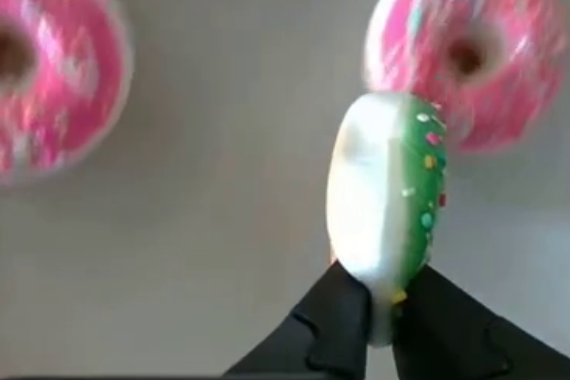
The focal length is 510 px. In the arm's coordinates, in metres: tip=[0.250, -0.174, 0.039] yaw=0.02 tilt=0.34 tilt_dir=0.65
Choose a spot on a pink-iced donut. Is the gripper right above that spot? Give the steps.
Pink-iced donut: pixel (464, 35)
Where the gripper would land: (340, 239)
Gap right in the image ≈ 0.025 m
Gap up in the image ≈ 0.054 m
Image right, in the arm's axes = (cos(yaw), sin(yaw)) = (cos(0.02), sin(0.02)) = (1.000, 0.020)
Image up, in the arm's axes = (-sin(yaw), cos(yaw)) = (-0.020, 1.000)
Move = gap right × image right + gap up × image up = 0.025 × (1.000, 0.020) + 0.054 × (-0.020, 1.000) = (0.024, 0.054) m
Target = tip + move = (0.250, -0.174) + (0.024, 0.054) = (0.274, -0.120) m
Distance to move = √(0.024² + 0.054²) = 0.059 m
Lined up (within 0.02 m)? 0.059 ≥ 0.02, so no
